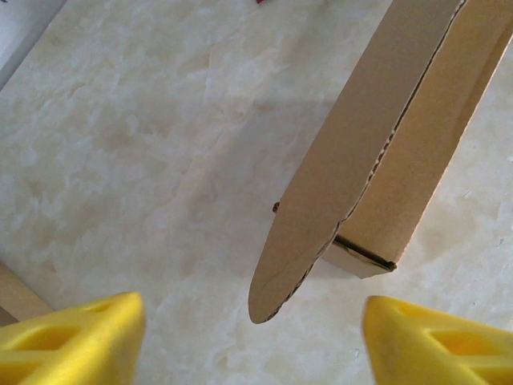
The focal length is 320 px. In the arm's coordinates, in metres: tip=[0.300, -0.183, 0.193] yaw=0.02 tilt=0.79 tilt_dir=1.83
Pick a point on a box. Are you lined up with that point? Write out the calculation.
Box: pixel (20, 305)
Spot straight below the gripper: (302, 300)
Offset right in the image ≈ -0.256 m
Offset up in the image ≈ -0.008 m
Image right, in the arm's axes = (cos(yaw), sin(yaw)) = (cos(0.02), sin(0.02)) = (1.000, 0.020)
Image up, in the arm's axes = (-sin(yaw), cos(yaw)) = (-0.020, 1.000)
Move = offset right * image right + offset up * image up = -0.256 * (1.000, 0.020) + (-0.008) * (-0.020, 1.000) = (-0.256, -0.013) m
Target = tip + move = (0.300, -0.183) + (-0.256, -0.013) = (0.044, -0.196) m
Distance to move = sqrt((-0.256)^2 + (-0.013)^2) = 0.256 m
Lined up (within 0.02 m)? 0.256 >= 0.02, so no
